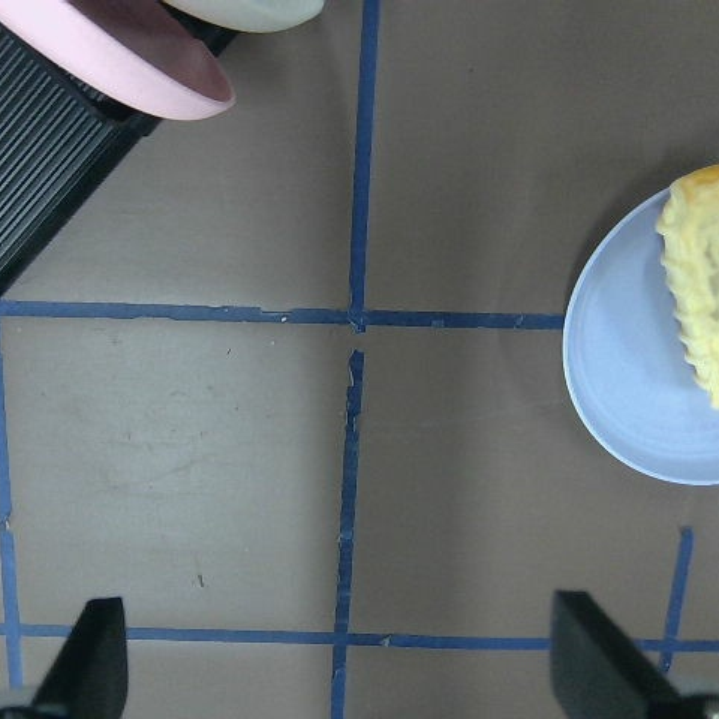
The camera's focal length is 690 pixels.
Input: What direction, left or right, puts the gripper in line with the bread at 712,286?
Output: Aligning the TCP with the bread at 712,286 requires a shift to the right.
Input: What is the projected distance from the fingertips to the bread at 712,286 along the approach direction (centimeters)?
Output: The remaining forward travel before the fingers are even with the bread at 712,286 is 24.8 cm.
